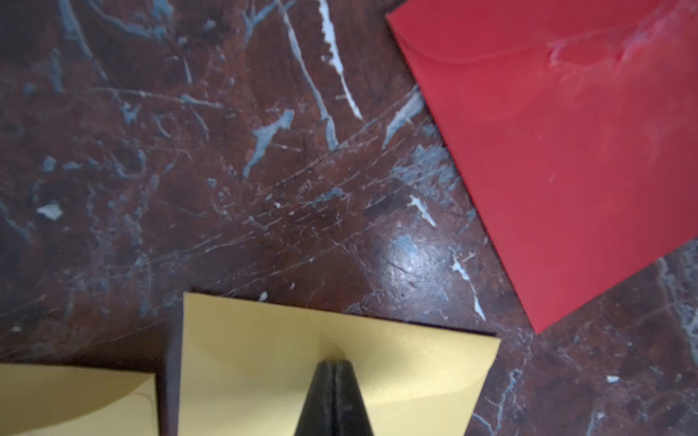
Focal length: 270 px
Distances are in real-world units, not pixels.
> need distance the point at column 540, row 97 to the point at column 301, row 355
10.5 centimetres
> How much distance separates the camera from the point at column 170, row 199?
7.7 centimetres
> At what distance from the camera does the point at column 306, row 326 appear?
9.1 centimetres
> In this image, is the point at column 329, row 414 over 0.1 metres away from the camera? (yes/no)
No
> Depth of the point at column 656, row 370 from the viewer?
11.5 centimetres
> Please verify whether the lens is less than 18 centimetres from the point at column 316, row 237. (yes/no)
Yes
